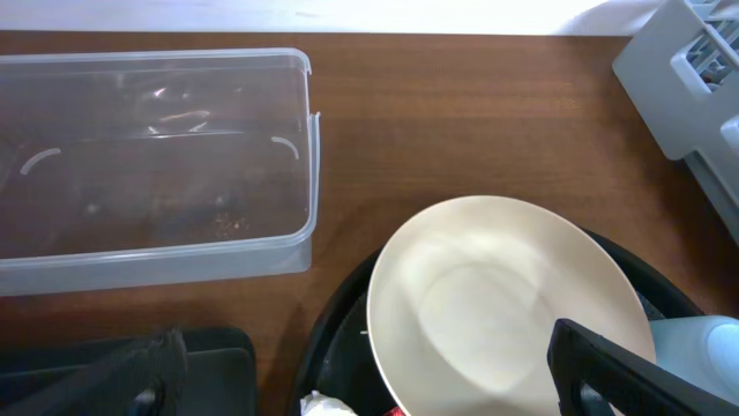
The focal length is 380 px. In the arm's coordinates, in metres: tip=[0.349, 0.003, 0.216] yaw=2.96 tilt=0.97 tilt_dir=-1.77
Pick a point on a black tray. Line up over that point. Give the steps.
Black tray: pixel (337, 370)
Where the gripper would land: (357, 395)
Error right in the image ~ -0.017 m
Error up in the image ~ 0.018 m
Image right, in the arm's axes = (cos(yaw), sin(yaw)) = (cos(2.96), sin(2.96)) = (-0.984, 0.181)
Image up, in the arm's axes = (-sin(yaw), cos(yaw)) = (-0.181, -0.984)
Move = error right * image right + error up * image up = -0.017 * (-0.984, 0.181) + 0.018 * (-0.181, -0.984) = (0.013, -0.021) m
Target = tip + move = (0.349, 0.003) + (0.013, -0.021) = (0.362, -0.018) m
Distance to move = sqrt(0.013**2 + (-0.021)**2) = 0.025 m
Lined up to begin with (within 0.02 m)? 0.025 >= 0.02, so no
